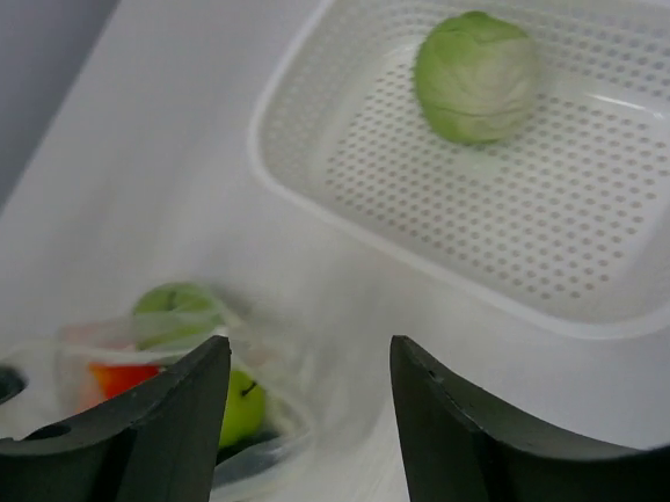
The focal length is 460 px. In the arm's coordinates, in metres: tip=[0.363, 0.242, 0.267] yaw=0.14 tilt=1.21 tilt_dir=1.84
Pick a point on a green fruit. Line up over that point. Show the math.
Green fruit: at (242, 414)
Where the gripper would land: (411, 394)
Offset right in the image ~ -0.131 m
Offset up in the image ~ -0.016 m
Image right, in the arm's axes = (cos(yaw), sin(yaw)) = (cos(0.14), sin(0.14)) = (0.990, 0.140)
Image up, in the arm's axes = (-sin(yaw), cos(yaw)) = (-0.140, 0.990)
Move = offset right * image right + offset up * image up = -0.131 * (0.990, 0.140) + (-0.016) * (-0.140, 0.990) = (-0.127, -0.034) m
Target = tip + move = (0.363, 0.242) + (-0.127, -0.034) = (0.236, 0.208) m
Distance to move = sqrt((-0.127)**2 + (-0.034)**2) = 0.131 m
Lined up to begin with (within 0.02 m)? 0.131 >= 0.02, so no
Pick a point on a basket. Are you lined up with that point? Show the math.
Basket: at (559, 223)
Where the gripper would land: (411, 394)
Offset right in the image ~ 0.129 m
Offset up in the image ~ 0.131 m
Image right, in the arm's axes = (cos(yaw), sin(yaw)) = (cos(0.14), sin(0.14)) = (0.990, 0.140)
Image up, in the arm's axes = (-sin(yaw), cos(yaw)) = (-0.140, 0.990)
Move = offset right * image right + offset up * image up = 0.129 * (0.990, 0.140) + 0.131 * (-0.140, 0.990) = (0.109, 0.148) m
Target = tip + move = (0.363, 0.242) + (0.109, 0.148) = (0.472, 0.390) m
Distance to move = sqrt(0.109**2 + 0.148**2) = 0.184 m
Lined up (within 0.02 m)? 0.184 >= 0.02, so no
